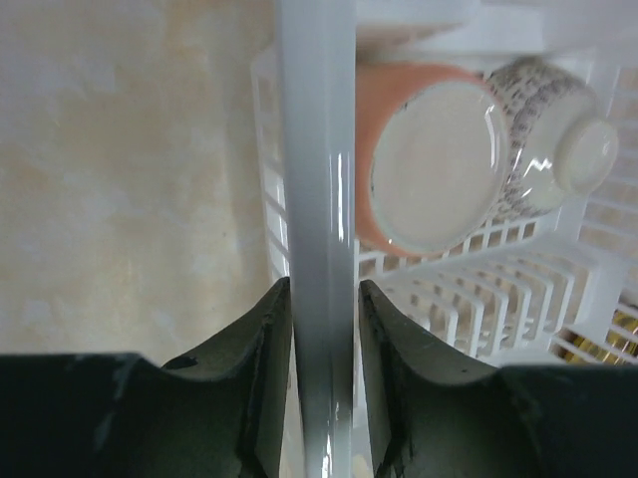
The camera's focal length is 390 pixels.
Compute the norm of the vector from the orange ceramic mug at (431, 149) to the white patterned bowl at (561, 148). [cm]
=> 13.4 cm
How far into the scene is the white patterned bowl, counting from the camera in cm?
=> 23.6 cm
